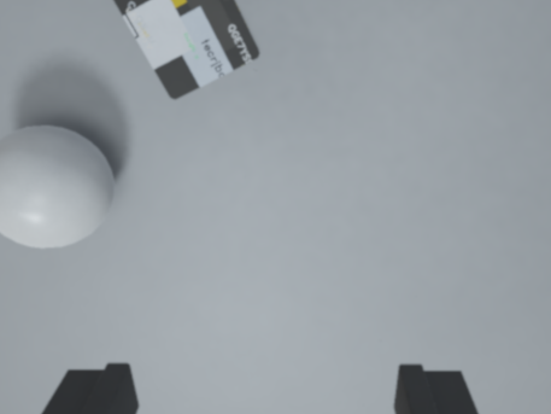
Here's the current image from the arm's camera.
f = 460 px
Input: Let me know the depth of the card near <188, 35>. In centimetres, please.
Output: About 23.4 cm.
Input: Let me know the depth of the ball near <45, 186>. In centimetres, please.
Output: About 21.0 cm.
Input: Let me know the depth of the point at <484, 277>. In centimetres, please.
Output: About 28.5 cm.
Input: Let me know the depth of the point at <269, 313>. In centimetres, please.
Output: About 30.2 cm.
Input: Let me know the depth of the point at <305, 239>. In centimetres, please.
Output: About 27.9 cm.
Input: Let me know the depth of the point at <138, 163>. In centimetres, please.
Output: About 26.4 cm.
